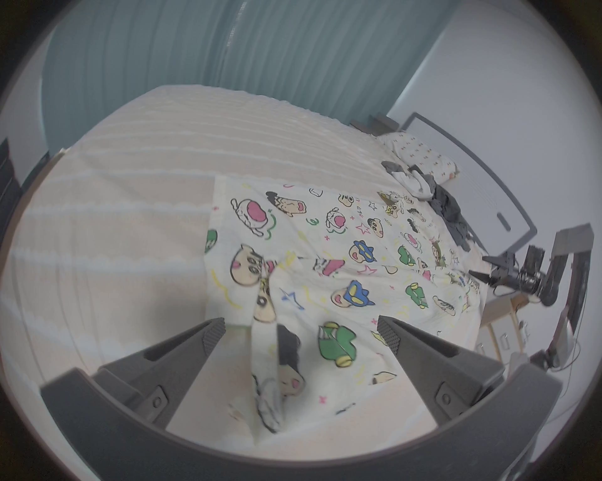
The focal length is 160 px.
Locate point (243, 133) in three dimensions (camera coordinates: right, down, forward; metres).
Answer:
(-0.140, -0.263, 0.343)

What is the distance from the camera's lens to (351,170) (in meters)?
0.440

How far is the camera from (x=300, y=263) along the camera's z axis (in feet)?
0.569

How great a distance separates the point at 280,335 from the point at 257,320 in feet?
0.073

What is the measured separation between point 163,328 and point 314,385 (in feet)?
0.434

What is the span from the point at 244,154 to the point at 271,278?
257mm

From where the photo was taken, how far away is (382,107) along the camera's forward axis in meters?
1.362

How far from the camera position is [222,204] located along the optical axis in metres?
0.187

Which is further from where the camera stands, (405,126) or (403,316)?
(405,126)

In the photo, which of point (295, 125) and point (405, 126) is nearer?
point (295, 125)

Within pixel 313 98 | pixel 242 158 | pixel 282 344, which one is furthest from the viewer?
pixel 313 98

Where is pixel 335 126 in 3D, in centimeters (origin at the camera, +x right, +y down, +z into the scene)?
(21.2, -67.2, 82.7)

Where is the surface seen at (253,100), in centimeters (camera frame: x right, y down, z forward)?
(-23.0, -69.3, 63.0)

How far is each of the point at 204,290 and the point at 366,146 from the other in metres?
0.982

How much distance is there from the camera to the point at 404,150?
41.13 inches

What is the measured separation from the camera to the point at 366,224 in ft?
0.942

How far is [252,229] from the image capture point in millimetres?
179

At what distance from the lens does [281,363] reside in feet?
0.346

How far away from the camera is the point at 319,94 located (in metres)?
1.069

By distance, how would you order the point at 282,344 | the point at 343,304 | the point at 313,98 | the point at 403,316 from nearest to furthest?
the point at 282,344, the point at 343,304, the point at 403,316, the point at 313,98

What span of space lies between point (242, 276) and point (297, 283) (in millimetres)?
52

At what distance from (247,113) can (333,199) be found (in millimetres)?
474
